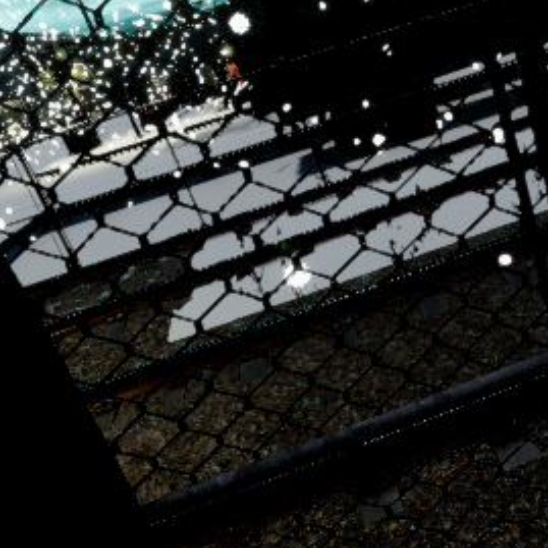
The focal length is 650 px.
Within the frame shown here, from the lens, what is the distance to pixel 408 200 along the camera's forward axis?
24.7ft

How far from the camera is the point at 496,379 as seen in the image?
1.47m

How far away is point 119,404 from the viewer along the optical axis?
5.67m

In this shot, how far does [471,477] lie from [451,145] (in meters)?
7.05

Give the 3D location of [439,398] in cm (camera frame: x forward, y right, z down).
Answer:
(149, 39, 29)

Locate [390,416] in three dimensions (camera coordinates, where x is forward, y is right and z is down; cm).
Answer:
(150, 27, 33)

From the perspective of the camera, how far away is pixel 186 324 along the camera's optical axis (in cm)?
708

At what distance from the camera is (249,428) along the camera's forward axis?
4.57 m

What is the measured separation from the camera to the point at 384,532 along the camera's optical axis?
10.4ft

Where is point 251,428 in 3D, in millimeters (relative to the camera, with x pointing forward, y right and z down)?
(4563, -119, 1037)

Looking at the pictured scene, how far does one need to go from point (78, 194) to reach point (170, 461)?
54.7 feet

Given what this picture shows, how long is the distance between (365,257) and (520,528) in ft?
14.1

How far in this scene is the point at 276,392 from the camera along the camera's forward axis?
16.1 ft

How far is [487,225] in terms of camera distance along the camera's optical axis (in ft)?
21.6

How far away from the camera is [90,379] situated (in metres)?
6.68
